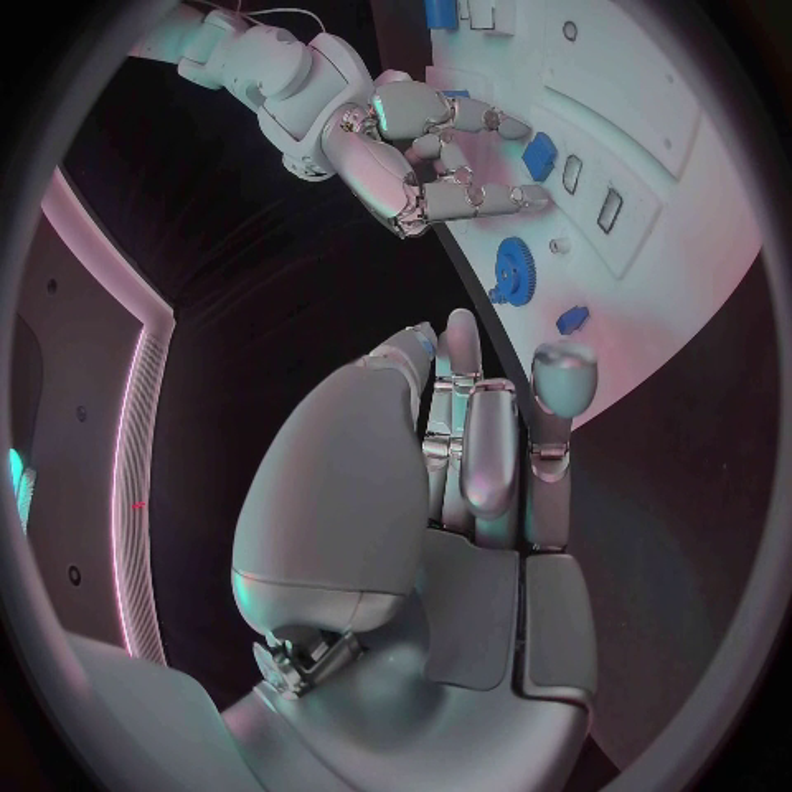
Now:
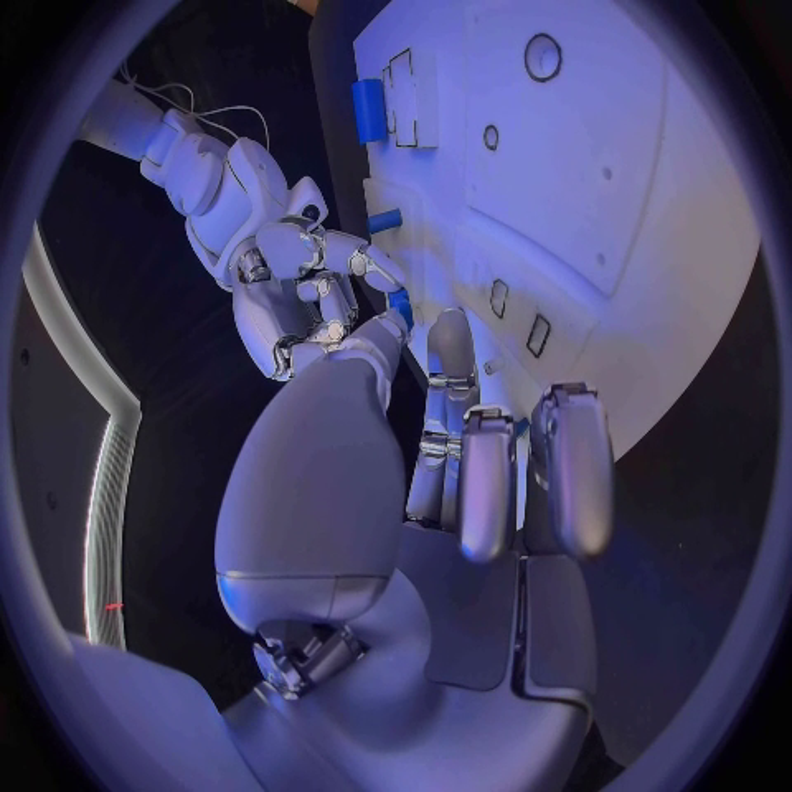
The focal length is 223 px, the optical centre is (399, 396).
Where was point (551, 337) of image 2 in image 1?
[622, 213]
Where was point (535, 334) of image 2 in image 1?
[606, 209]
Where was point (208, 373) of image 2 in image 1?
[245, 274]
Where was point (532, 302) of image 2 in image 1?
[605, 178]
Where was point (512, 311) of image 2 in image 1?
[584, 186]
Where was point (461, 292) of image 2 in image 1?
[530, 171]
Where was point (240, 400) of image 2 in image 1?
[277, 297]
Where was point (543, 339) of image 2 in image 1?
[614, 214]
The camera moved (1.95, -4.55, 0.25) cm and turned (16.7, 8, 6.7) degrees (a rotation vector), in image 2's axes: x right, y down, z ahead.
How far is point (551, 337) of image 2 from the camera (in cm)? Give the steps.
Match in image 1: (622, 213)
Lens distortion: too large to triangulate
Estimated depth ~ 11.0 cm
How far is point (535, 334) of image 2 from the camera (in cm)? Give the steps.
Match in image 1: (606, 209)
Lens distortion: too large to triangulate
Estimated depth ~ 12.1 cm
